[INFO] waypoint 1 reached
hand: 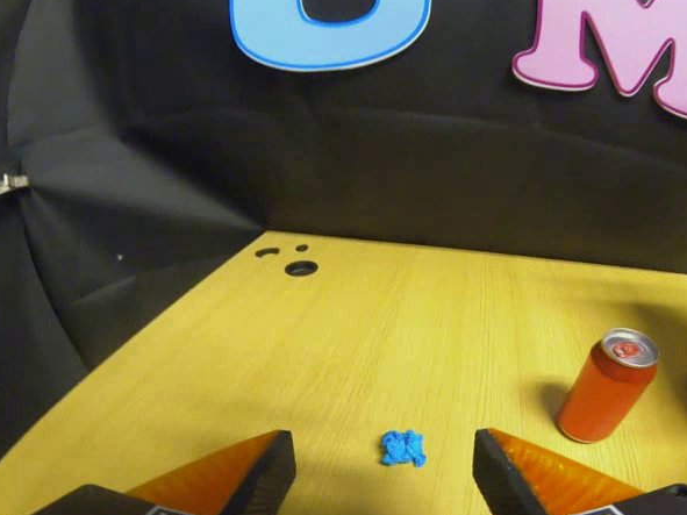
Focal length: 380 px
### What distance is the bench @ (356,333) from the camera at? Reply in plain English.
The bench @ (356,333) has a depth from the camera of 433 mm.

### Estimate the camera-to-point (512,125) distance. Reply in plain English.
In this image, the depth of point (512,125) is roughly 449 mm.

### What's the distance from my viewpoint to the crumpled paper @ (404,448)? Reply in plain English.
The distance between the lens and the crumpled paper @ (404,448) is 264 mm.

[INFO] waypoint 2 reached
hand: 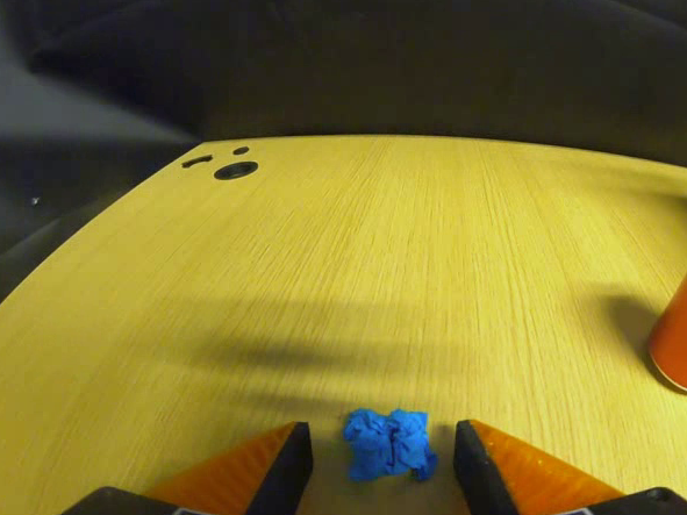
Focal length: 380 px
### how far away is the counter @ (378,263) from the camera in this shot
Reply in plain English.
Measured from the camera, the counter @ (378,263) is 245 mm away.

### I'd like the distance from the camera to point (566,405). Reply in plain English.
In camera coordinates, point (566,405) has a depth of 139 mm.

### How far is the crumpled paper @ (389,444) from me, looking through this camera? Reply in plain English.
The estimated depth of the crumpled paper @ (389,444) from the camera is 122 mm.

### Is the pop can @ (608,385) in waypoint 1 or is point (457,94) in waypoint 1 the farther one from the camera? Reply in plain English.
Depth comparison of the pop can @ (608,385) in waypoint 1 and point (457,94) in waypoint 1: the farther is point (457,94) in waypoint 1.

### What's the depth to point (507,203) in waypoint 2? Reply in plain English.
Point (507,203) in waypoint 2 is at a depth of 303 mm.

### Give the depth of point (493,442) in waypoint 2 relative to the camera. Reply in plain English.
The depth of point (493,442) in waypoint 2 is 107 mm.

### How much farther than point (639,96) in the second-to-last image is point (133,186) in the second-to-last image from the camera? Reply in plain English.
How much farther point (133,186) in the second-to-last image is than point (639,96) in the second-to-last image from the camera: 275 mm.

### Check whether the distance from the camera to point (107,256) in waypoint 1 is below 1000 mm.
yes

